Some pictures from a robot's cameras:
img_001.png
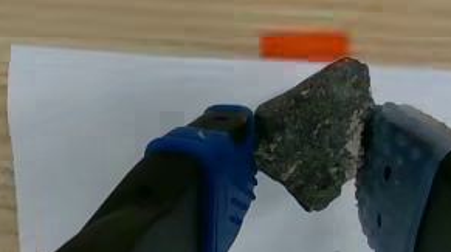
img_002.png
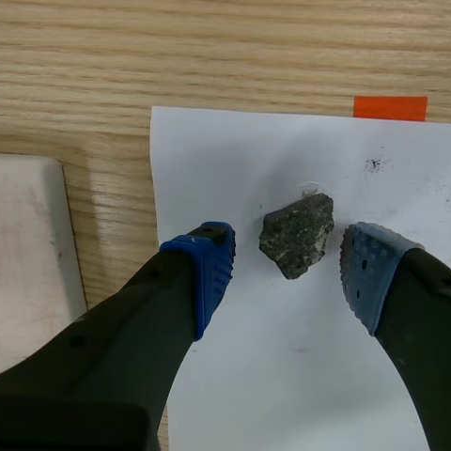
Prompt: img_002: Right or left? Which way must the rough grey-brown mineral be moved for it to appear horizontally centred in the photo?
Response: left

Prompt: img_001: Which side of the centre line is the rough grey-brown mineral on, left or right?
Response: right

